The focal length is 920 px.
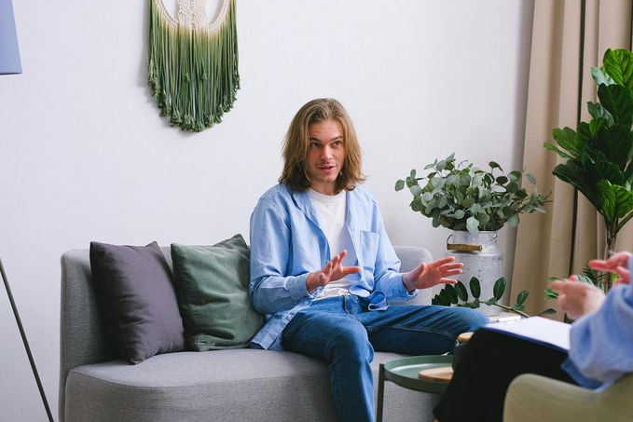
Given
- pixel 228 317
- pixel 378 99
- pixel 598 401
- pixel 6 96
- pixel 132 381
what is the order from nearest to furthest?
pixel 598 401
pixel 132 381
pixel 228 317
pixel 6 96
pixel 378 99

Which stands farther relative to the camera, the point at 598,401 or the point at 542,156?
the point at 542,156

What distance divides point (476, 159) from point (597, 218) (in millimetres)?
636

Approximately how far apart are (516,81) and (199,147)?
1.60 m

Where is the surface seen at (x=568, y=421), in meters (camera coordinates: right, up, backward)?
(0.34, -0.29, -1.23)

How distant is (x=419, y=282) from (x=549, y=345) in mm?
1304

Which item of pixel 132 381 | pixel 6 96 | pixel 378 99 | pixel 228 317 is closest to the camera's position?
pixel 132 381

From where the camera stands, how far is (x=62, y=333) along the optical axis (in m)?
2.55

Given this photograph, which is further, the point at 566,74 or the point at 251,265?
the point at 566,74

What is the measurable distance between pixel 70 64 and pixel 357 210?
1.19 meters

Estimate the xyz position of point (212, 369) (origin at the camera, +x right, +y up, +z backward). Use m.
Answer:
(-0.27, -0.41, -2.39)

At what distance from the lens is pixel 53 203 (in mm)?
3290

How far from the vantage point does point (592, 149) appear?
131 inches

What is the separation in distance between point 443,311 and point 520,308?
0.81 m

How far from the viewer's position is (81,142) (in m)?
3.34

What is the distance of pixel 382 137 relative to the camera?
395cm

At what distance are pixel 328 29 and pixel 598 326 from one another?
276cm

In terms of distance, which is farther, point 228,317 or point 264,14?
point 264,14

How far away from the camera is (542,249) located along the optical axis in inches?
165

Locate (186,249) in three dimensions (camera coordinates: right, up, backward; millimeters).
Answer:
(-387, -115, -2763)

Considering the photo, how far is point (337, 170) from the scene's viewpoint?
2.91m

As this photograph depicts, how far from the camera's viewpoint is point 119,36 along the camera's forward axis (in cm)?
340

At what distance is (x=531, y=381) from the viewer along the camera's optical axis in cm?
130
